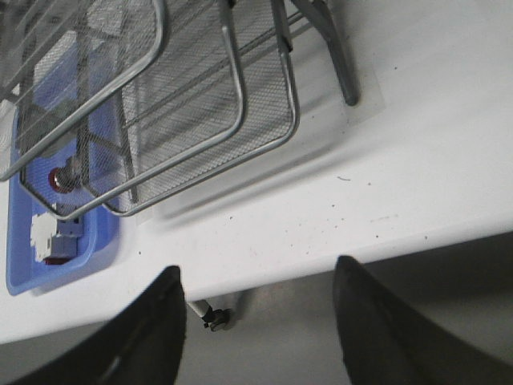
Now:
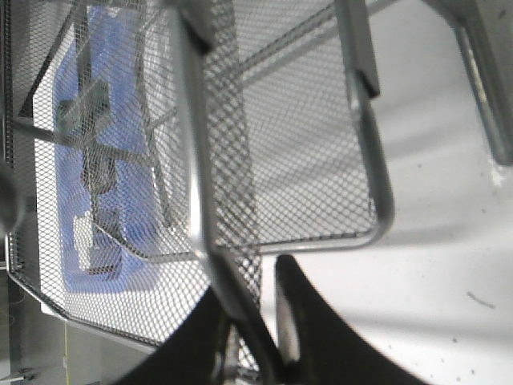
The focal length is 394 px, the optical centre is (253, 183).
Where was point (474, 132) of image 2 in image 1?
[337, 94]
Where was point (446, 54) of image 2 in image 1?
[323, 59]
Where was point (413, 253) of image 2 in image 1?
[310, 164]
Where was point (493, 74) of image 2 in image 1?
[343, 63]
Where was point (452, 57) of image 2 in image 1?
[326, 60]
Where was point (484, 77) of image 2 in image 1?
[339, 64]
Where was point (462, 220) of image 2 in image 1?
[333, 140]
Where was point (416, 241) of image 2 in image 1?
[312, 157]
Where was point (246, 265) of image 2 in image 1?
moved
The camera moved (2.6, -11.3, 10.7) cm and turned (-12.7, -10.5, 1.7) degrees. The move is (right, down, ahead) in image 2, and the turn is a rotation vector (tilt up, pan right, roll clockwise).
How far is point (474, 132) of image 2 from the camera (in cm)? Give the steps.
Same point in image 1: (337, 94)
Lens distortion: small
Corrected for the turn = (337, 94) rotated by (12.7, 10.5, -1.7) degrees = (423, -18)
Parallax in y = -18 - 132 = -150 px
Pixels from centre = -18 - 183 = -201 px
Depth = (focal length · move down - pixels from centre · move ahead) / parallax = (394 · (-11.3) - (-201) · 10.7) / (-150) = (-4452.2 - (-2150.7)) / (-150) = -2301.5 / (-150) = 15.3 cm
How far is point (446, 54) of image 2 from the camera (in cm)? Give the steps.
Same point in image 1: (323, 59)
Lens distortion: small
Corrected for the turn = (323, 59) rotated by (12.7, 10.5, -1.7) degrees = (407, -60)
Parallax in y = -60 - 54 = -114 px
Pixels from centre = -60 - 183 = -243 px
Depth = (focal length · move down - pixels from centre · move ahead) / parallax = (394 · (-11.3) - (-243) · 10.7) / (-114) = (-4452.2 - (-2600.1)) / (-114) = -1852.1 / (-114) = 16.2 cm
